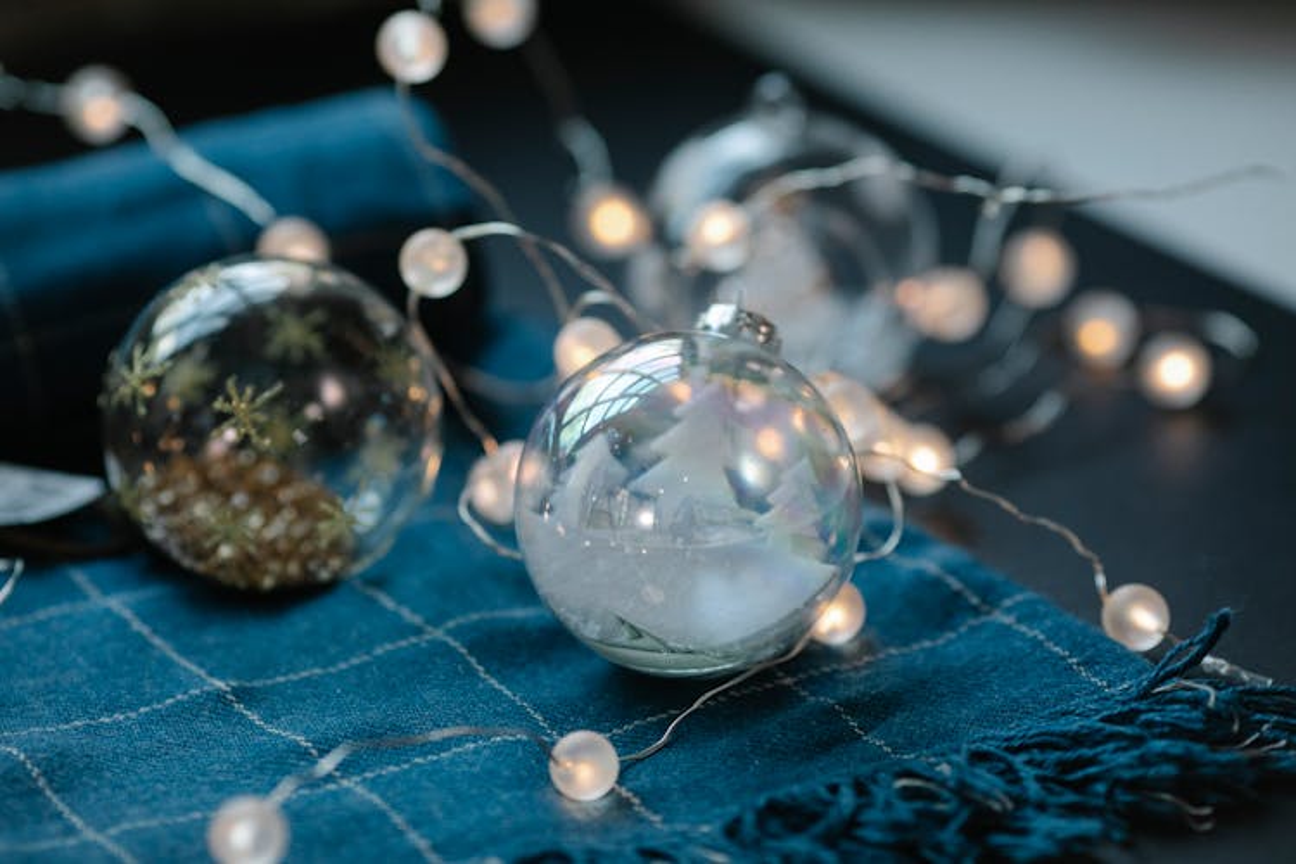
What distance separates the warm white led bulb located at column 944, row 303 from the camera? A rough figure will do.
32 in.
